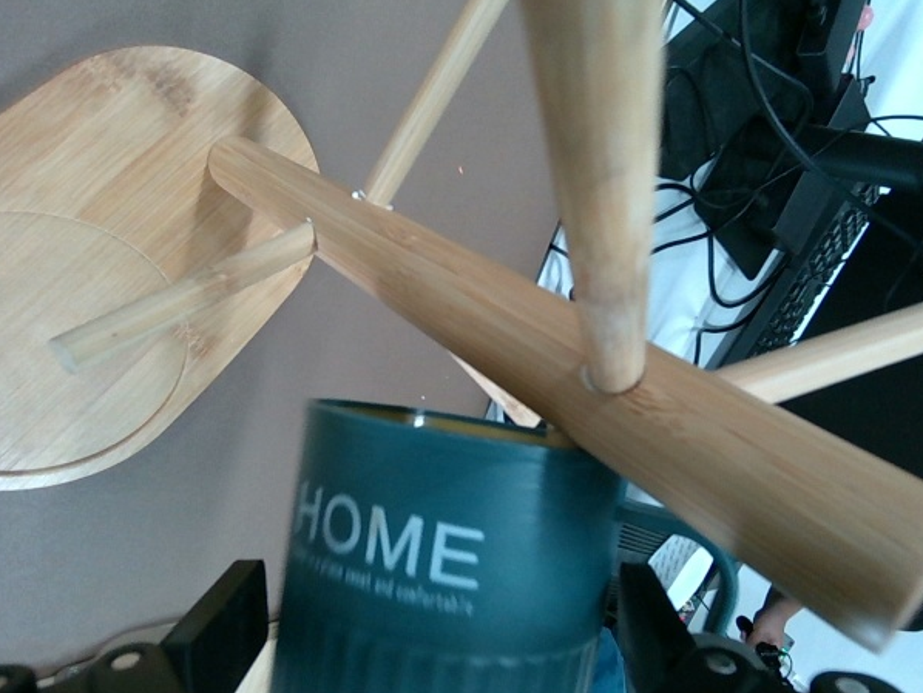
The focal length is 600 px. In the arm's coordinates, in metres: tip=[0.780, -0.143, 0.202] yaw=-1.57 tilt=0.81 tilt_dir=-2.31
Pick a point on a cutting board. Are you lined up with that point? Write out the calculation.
Cutting board: at (102, 206)
Going straight down, the gripper lands at: (211, 324)
Gap right in the image ~ -0.026 m
Gap up in the image ~ 0.066 m
Image right, in the arm's axes = (cos(yaw), sin(yaw)) = (cos(-1.57), sin(-1.57)) = (0.001, -1.000)
Image up, in the arm's axes = (-sin(yaw), cos(yaw)) = (1.000, 0.001)
Move = gap right * image right + gap up * image up = -0.026 * (0.001, -1.000) + 0.066 * (1.000, 0.001) = (0.066, 0.026) m
New position = tip + move = (0.780, -0.143) + (0.066, 0.026) = (0.846, -0.117) m
Length of the move = sqrt(0.066**2 + 0.026**2) = 0.071 m
Lined up (within 0.02 m)? 0.071 >= 0.02, so no
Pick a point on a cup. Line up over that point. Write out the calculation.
Cup: at (453, 540)
Going straight down, the gripper lands at: (211, 324)
Gap right in the image ~ -0.012 m (measured in the arm's xy plane; from this camera angle, the point appears right of the landing spot)
Gap up in the image ~ 0.057 m (measured in the arm's xy plane; from this camera angle, the point appears below the landing spot)
Image right, in the arm's axes = (cos(yaw), sin(yaw)) = (cos(-1.57), sin(-1.57)) = (0.001, -1.000)
Image up, in the arm's axes = (-sin(yaw), cos(yaw)) = (1.000, 0.001)
Move = gap right * image right + gap up * image up = -0.012 * (0.001, -1.000) + 0.057 * (1.000, 0.001) = (0.057, 0.012) m
New position = tip + move = (0.780, -0.143) + (0.057, 0.012) = (0.837, -0.131) m
Length of the move = sqrt(0.057**2 + 0.012**2) = 0.058 m
Lined up before moving (within 0.02 m)? 0.058 >= 0.02, so no
